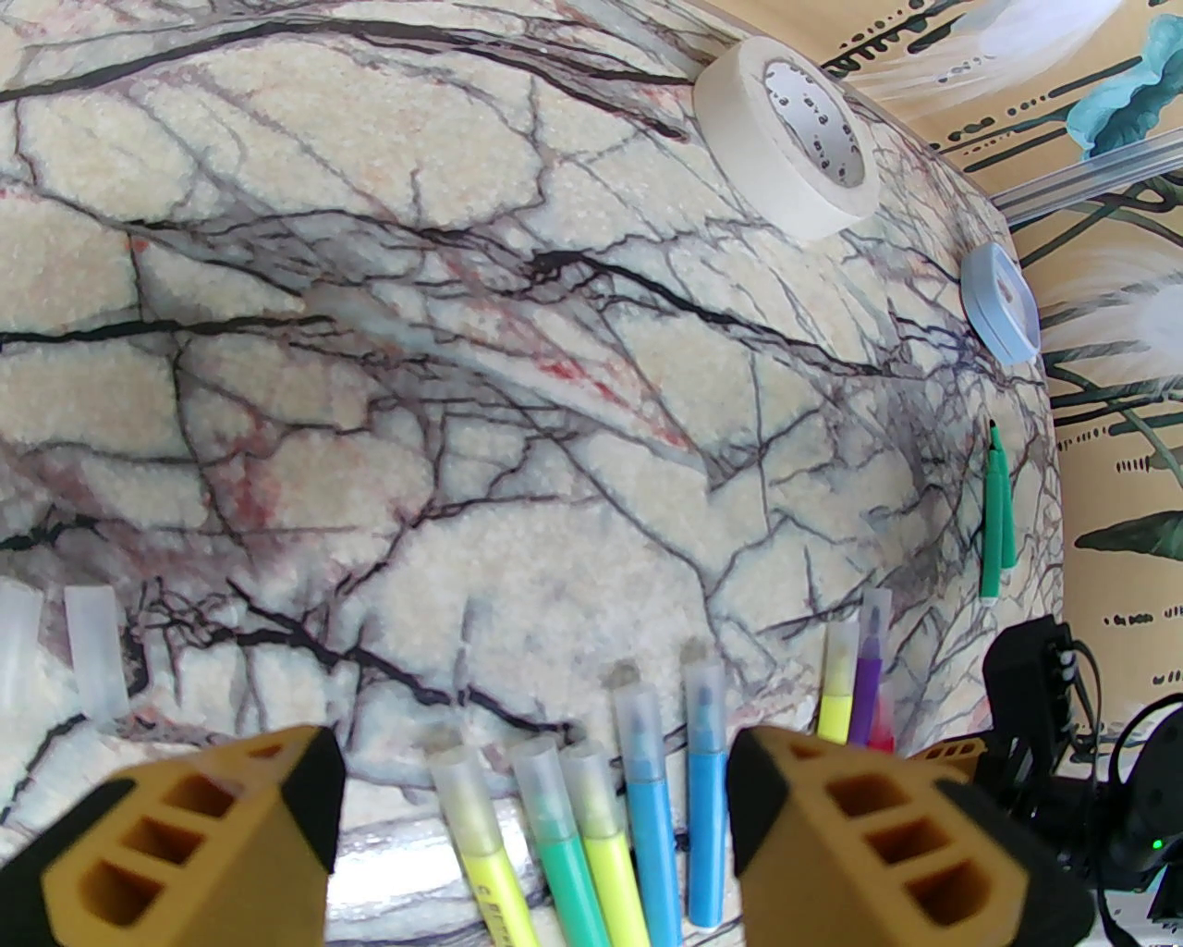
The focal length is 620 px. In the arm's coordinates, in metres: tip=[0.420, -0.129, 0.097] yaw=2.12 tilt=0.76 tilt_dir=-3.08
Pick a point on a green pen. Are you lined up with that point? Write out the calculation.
Green pen: pixel (536, 761)
Spot straight below the gripper: (384, 663)
Offset right in the image ≈ 0.045 m
Offset up in the image ≈ -0.033 m
Image right, in the arm's axes = (cos(yaw), sin(yaw)) = (cos(2.12), sin(2.12)) = (-0.522, 0.853)
Image up, in the arm's axes = (-sin(yaw), cos(yaw)) = (-0.853, -0.522)
Move = offset right * image right + offset up * image up = 0.045 * (-0.522, 0.853) + (-0.033) * (-0.853, -0.522) = (0.005, 0.056) m
Target = tip + move = (0.420, -0.129) + (0.005, 0.056) = (0.425, -0.073) m
Length of the move = sqrt(0.005^2 + 0.056^2) = 0.056 m
Lined up (within 0.02 m)? 0.056 >= 0.02, so no
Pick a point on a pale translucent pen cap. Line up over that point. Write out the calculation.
Pale translucent pen cap: pixel (585, 761)
Spot straight below the gripper: (384, 663)
Offset right in the image ≈ 0.062 m
Offset up in the image ≈ -0.036 m
Image right, in the arm's axes = (cos(yaw), sin(yaw)) = (cos(2.12), sin(2.12)) = (-0.522, 0.853)
Image up, in the arm's axes = (-sin(yaw), cos(yaw)) = (-0.853, -0.522)
Move = offset right * image right + offset up * image up = 0.062 * (-0.522, 0.853) + (-0.036) * (-0.853, -0.522) = (-0.002, 0.072) m
Target = tip + move = (0.420, -0.129) + (-0.002, 0.072) = (0.418, -0.057) m
Length of the move = sqrt((-0.002)^2 + 0.072^2) = 0.072 m
Already lined up (within 0.02 m)? 0.072 >= 0.02, so no
